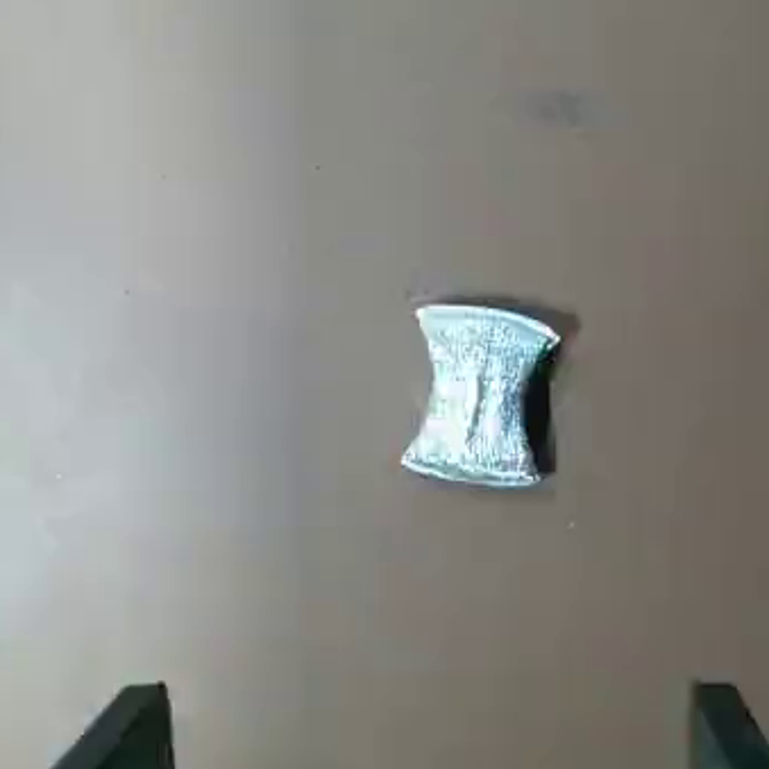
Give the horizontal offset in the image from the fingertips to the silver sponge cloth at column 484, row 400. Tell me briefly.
Looks like 0.6 cm to the right.
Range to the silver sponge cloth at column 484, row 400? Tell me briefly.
58.9 cm from the camera.
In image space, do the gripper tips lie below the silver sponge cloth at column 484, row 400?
Yes.
